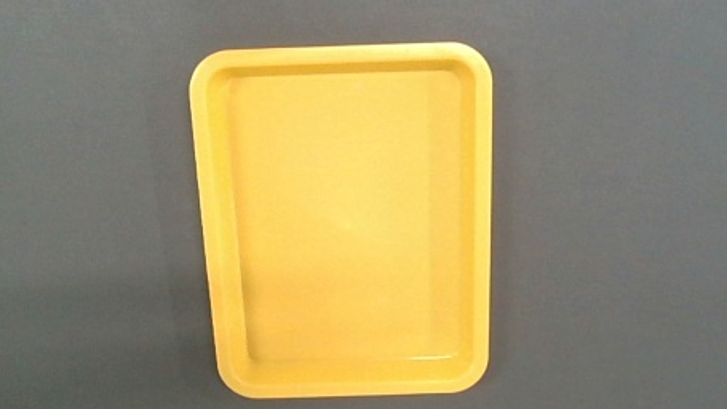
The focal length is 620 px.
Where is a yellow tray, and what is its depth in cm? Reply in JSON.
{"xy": [345, 219], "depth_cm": 59.5}
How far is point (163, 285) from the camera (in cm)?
61.4
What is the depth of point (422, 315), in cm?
61.8
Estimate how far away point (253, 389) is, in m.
0.613
